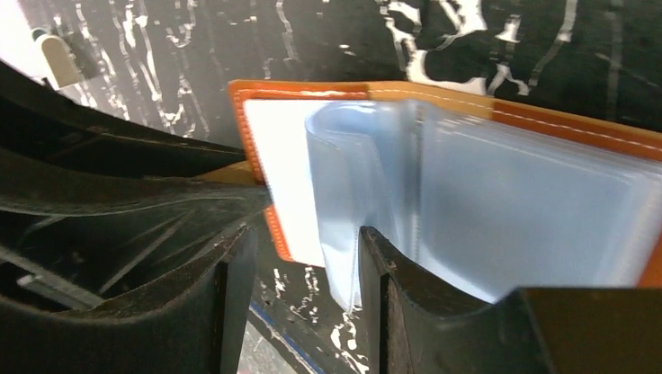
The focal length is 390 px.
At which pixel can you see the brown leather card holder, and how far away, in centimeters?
(573, 129), 9.7 centimeters

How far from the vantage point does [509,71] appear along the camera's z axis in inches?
4.22

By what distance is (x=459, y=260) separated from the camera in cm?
13.7

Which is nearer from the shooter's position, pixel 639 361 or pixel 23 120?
pixel 639 361

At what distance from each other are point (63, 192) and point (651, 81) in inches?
6.23

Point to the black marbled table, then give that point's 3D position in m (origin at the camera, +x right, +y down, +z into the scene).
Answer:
(213, 22), at (-0.060, -0.084, 0.198)

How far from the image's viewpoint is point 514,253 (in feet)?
0.39

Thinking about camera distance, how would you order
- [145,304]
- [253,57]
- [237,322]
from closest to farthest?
[145,304] → [237,322] → [253,57]

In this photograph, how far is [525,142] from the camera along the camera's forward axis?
103 millimetres

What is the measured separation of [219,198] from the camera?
160mm

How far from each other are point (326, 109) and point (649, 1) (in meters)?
0.09

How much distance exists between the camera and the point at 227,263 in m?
0.10

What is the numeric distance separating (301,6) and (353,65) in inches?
1.24

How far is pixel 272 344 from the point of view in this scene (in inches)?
16.86

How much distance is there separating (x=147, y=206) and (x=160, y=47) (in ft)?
0.54

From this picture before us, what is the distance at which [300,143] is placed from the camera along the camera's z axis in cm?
15.2

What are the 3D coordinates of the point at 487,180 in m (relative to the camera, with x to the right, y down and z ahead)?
(0.046, -0.002, 0.115)

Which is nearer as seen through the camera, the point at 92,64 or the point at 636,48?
the point at 636,48

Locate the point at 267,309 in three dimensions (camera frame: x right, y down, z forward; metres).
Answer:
(-0.062, 0.119, 0.377)
